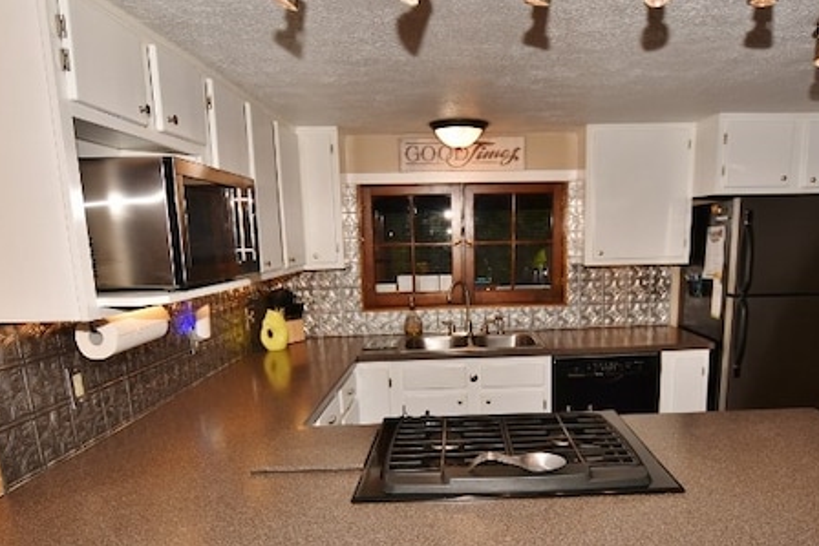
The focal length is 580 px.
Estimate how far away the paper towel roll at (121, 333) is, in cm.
176.5
